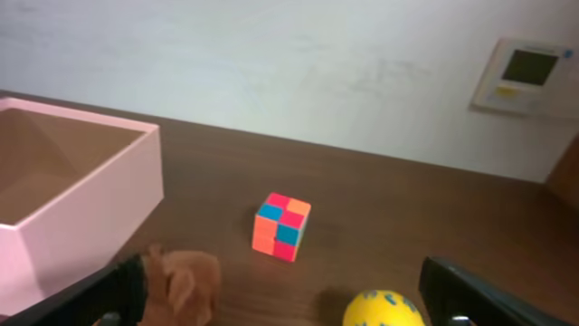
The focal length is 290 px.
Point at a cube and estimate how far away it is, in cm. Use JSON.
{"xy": [282, 214], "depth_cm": 31.8}
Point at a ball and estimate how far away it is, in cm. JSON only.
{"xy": [378, 308], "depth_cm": 21.9}
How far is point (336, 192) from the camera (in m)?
0.47
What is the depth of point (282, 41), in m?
0.54
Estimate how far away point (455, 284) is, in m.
0.08
